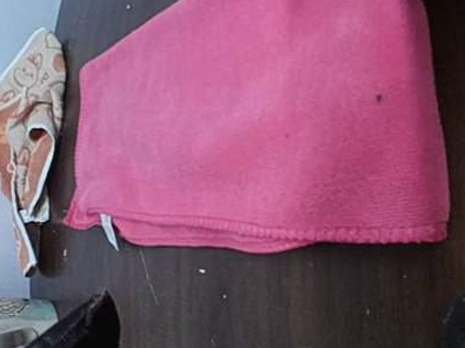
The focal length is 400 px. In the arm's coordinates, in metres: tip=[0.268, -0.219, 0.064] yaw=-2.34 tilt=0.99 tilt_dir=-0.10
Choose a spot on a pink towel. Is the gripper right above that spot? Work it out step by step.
Pink towel: at (263, 120)
Spot straight below the gripper: (383, 297)
Error right in the image ≈ -0.040 m
Error up in the image ≈ 0.070 m
Image right, in the arm's axes = (cos(yaw), sin(yaw)) = (cos(-2.34), sin(-2.34)) = (-0.696, -0.718)
Image up, in the arm's axes = (-sin(yaw), cos(yaw)) = (0.718, -0.696)
Move = error right × image right + error up × image up = -0.040 × (-0.696, -0.718) + 0.070 × (0.718, -0.696) = (0.078, -0.020) m
Target = tip + move = (0.268, -0.219) + (0.078, -0.020) = (0.346, -0.239) m
Length of the move = √(0.078² + (-0.020)²) = 0.081 m
Lined up (within 0.02 m)? 0.081 ≥ 0.02, so no
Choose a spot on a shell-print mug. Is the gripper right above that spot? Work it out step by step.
Shell-print mug: at (20, 322)
Spot straight below the gripper: (383, 297)
Error right in the image ≈ -0.364 m
Error up in the image ≈ -0.087 m
Image right, in the arm's axes = (cos(yaw), sin(yaw)) = (cos(-2.34), sin(-2.34)) = (-0.696, -0.718)
Image up, in the arm's axes = (-sin(yaw), cos(yaw)) = (0.718, -0.696)
Move = error right × image right + error up × image up = -0.364 × (-0.696, -0.718) + (-0.087) × (0.718, -0.696) = (0.191, 0.322) m
Target = tip + move = (0.268, -0.219) + (0.191, 0.322) = (0.459, 0.103) m
Length of the move = √(0.191² + 0.322²) = 0.374 m
Lined up (within 0.02 m)? 0.374 ≥ 0.02, so no
